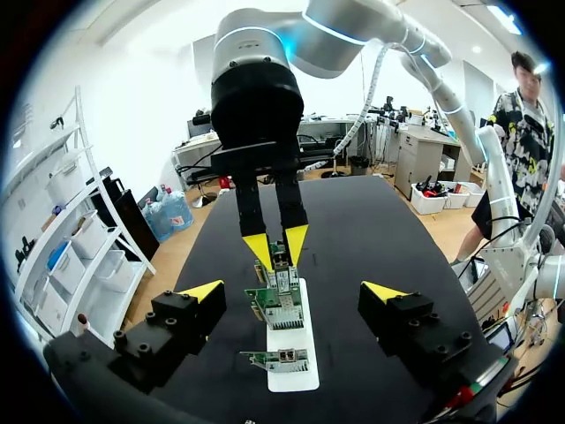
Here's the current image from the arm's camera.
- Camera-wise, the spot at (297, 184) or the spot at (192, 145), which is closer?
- The spot at (297, 184).
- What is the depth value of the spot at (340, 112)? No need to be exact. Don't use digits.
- Two hundred fifty-six centimetres.
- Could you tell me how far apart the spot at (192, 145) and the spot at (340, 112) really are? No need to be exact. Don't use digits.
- Two hundred thirty centimetres.
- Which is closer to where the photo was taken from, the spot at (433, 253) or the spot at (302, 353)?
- The spot at (302, 353).
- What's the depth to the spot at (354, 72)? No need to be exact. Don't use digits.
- Two hundred fifteen centimetres.
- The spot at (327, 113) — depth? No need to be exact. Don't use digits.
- Two hundred fifty-eight centimetres.
